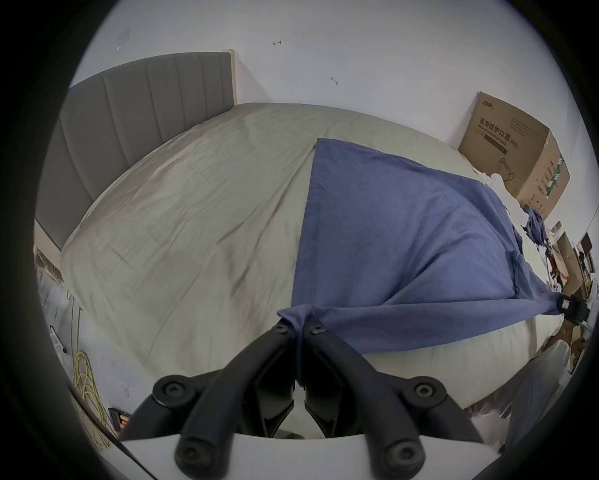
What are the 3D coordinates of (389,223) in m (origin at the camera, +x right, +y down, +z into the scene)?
(0.131, -0.025, 0.236)

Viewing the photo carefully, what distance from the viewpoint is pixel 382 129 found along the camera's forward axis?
1.968 feet

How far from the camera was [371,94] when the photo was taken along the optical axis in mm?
716

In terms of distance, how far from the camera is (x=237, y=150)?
35.5cm

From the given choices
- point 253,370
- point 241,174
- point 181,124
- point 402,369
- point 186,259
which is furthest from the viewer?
point 181,124

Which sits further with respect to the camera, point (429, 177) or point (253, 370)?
point (429, 177)

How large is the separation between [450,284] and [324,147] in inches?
14.65

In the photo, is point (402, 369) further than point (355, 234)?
No

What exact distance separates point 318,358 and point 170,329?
15.1 centimetres

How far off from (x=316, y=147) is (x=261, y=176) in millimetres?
173

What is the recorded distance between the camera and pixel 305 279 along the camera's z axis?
176 mm

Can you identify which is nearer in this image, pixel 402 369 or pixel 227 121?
pixel 402 369

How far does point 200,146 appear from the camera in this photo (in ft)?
1.24

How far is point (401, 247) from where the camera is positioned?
21.0cm

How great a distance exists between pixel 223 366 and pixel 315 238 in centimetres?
16.7

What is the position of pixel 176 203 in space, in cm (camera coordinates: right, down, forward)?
(-19.8, -5.9, 23.6)

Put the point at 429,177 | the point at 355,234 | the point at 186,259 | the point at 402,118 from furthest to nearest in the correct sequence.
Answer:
1. the point at 402,118
2. the point at 429,177
3. the point at 355,234
4. the point at 186,259

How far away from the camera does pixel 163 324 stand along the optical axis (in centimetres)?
12.9

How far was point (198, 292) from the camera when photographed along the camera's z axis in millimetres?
156

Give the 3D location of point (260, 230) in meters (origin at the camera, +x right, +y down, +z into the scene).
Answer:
(-0.048, -0.012, 0.212)

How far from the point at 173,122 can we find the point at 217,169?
1.510ft

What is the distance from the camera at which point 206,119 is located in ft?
2.04

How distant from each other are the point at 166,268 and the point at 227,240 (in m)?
0.08
